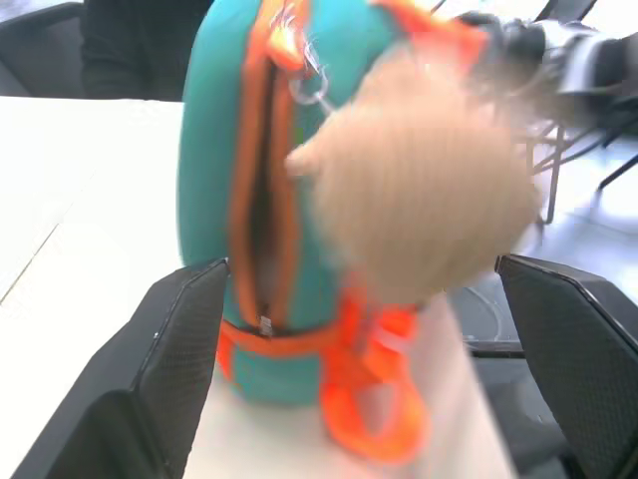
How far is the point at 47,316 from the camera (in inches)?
12.64

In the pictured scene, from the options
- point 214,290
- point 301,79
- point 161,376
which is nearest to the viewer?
point 161,376

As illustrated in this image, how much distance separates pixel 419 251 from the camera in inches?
3.80

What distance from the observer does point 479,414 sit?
11.43 inches

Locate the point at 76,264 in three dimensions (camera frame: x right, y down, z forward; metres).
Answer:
(-0.226, 0.022, 0.364)

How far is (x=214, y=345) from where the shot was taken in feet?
0.29

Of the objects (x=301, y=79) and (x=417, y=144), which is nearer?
(x=417, y=144)

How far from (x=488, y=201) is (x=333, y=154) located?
0.04 meters

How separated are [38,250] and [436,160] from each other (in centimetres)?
40.7

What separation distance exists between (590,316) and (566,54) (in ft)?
1.06

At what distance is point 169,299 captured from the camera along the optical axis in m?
0.07

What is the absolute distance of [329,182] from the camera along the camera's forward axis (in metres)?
0.10

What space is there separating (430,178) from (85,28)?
95.8cm

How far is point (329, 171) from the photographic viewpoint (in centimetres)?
9.9

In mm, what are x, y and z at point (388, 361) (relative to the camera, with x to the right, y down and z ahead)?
(40, 69, 225)

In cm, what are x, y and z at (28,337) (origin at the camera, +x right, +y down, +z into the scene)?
(-22.9, 7.6, 30.6)

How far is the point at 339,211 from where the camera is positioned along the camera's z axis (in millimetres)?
98

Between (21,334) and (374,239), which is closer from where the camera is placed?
(374,239)

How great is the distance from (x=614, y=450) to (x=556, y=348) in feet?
0.06

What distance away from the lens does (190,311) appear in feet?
0.24

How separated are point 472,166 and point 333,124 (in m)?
0.04

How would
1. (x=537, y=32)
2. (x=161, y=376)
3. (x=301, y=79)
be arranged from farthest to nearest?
1. (x=537, y=32)
2. (x=301, y=79)
3. (x=161, y=376)

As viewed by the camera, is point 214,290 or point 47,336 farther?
point 47,336
